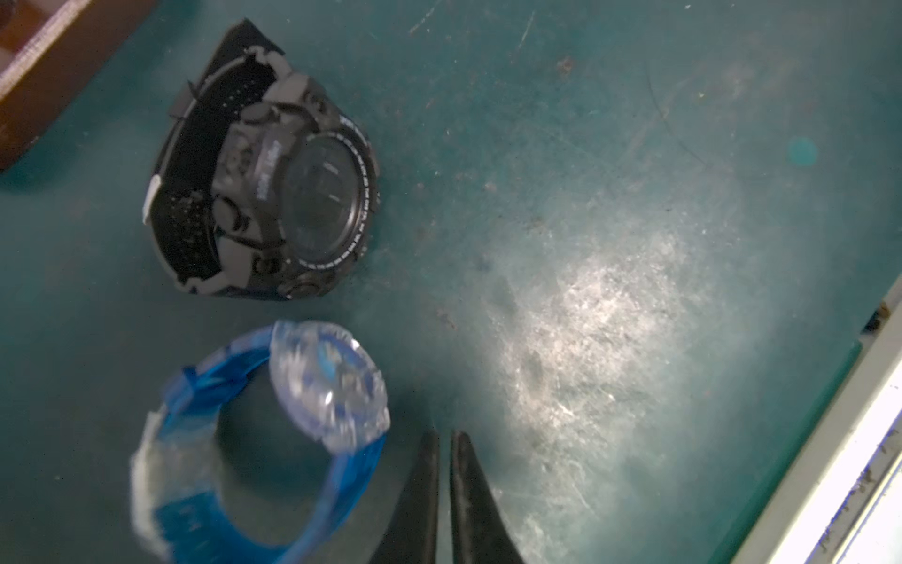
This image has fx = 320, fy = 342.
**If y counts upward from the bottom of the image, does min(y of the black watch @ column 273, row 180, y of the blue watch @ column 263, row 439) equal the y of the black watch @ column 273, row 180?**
no

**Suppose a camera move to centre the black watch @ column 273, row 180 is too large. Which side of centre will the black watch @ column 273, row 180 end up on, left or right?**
right

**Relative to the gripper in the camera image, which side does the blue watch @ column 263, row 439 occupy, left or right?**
left

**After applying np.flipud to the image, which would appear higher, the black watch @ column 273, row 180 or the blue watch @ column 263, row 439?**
the blue watch

